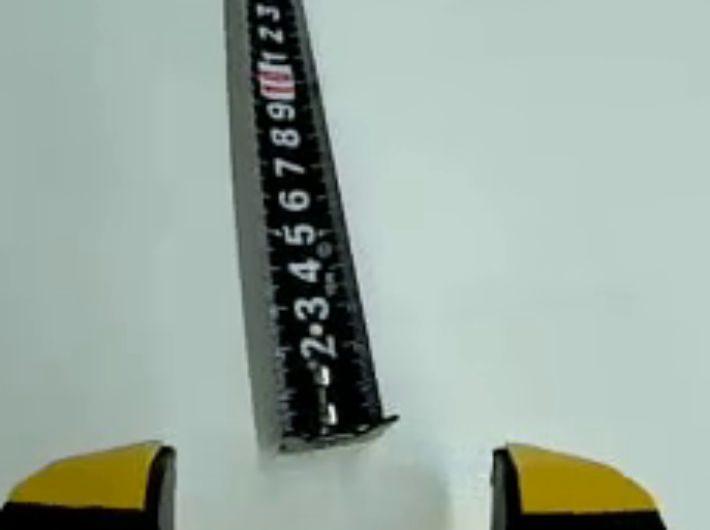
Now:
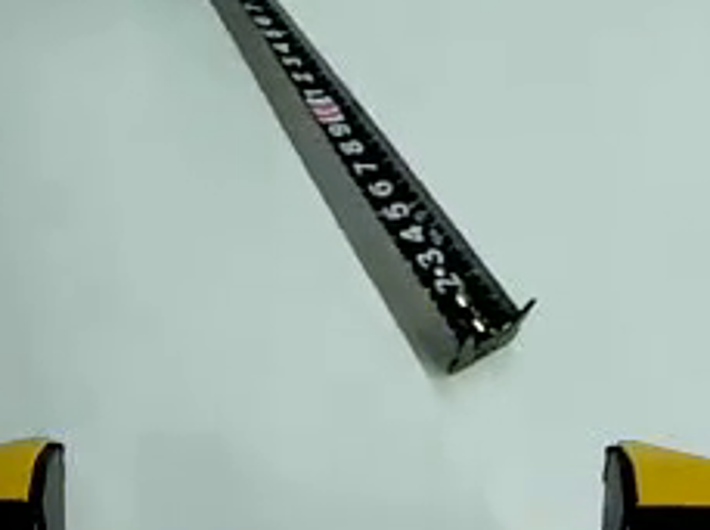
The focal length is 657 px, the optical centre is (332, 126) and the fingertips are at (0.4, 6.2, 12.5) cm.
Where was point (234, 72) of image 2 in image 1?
[209, 11]
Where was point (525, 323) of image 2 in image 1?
[388, 431]
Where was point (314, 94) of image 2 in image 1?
[273, 59]
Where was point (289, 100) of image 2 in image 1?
[241, 61]
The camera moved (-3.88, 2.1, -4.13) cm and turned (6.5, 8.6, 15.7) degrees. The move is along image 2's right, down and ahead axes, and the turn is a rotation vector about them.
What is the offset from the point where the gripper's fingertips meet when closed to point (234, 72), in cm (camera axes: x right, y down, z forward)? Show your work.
Same point in image 1: (209, 11)
Lens distortion: small
With the camera's turn undone = (209, 11) rotated by (-6.5, -8.6, -15.7) degrees = (89, 135)
Parallax in x = 89 − 234 = -145 px
Pixels from centre = 89 − 332 = -243 px
Depth = (focal length × move right − pixels from centre × move ahead) / parallax = (657 × (-3.88) − (-243) × (-4.13)) / (-145) = (-2549.16 − 1003.59) / (-145) = -3552.75 / (-145) = 24.5 cm
Right of the camera = (x − centre x) × depth / focal length = (234 − 332) × 24.5 / 657 = -3.7 cm
Down from the camera = (y − centre y) × depth / focal length = (72 − 126) × 24.5 / 657 = -2.0 cm
Offset = (right, down, depth) − fingertips = (-3.7, -2.0, 24.5) − (0.4, 6.2, 12.5) = (-4.1, -8.2, 12.0) cm
Between the fingers? no
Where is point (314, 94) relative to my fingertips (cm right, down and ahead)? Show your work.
Same point in image 1: (273, 59)
Lens distortion: small
With the camera's turn undone = (273, 59) rotated by (-6.5, -8.6, -15.7) degrees = (167, 165)
Parallax in x = 167 − 314 = -147 px
Pixels from centre = 167 − 332 = -165 px
Depth = (focal length × move right − pixels from centre × move ahead) / parallax = (657 × (-3.88) − (-165) × (-4.13)) / (-147) = (-2549.16 − 681.45) / (-147) = -3230.61 / (-147) = 22.0 cm
Right of the camera = (x − centre x) × depth / focal length = (314 − 332) × 22.0 / 657 = -0.6 cm
Down from the camera = (y − centre y) × depth / focal length = (94 − 126) × 22.0 / 657 = -1.1 cm
Offset = (right, down, depth) − fingertips = (-0.6, -1.1, 22.0) − (0.4, 6.2, 12.5) = (-1.0, -7.3, 9.5) cm
Between the fingers? no
